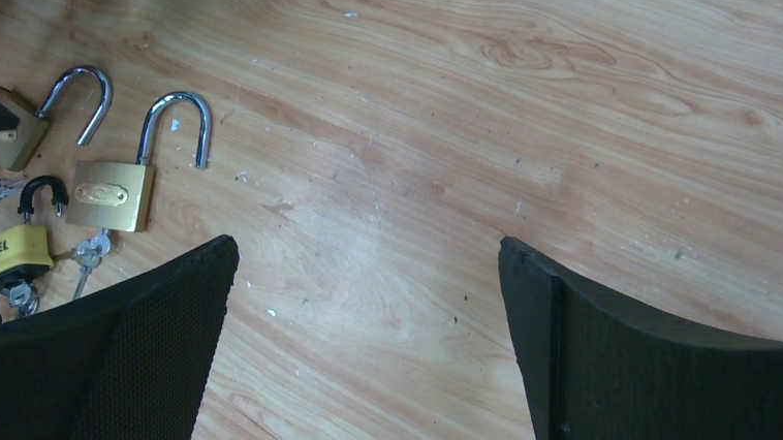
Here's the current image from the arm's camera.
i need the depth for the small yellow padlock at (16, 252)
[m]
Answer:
0.33 m
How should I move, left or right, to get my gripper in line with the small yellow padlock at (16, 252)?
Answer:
left
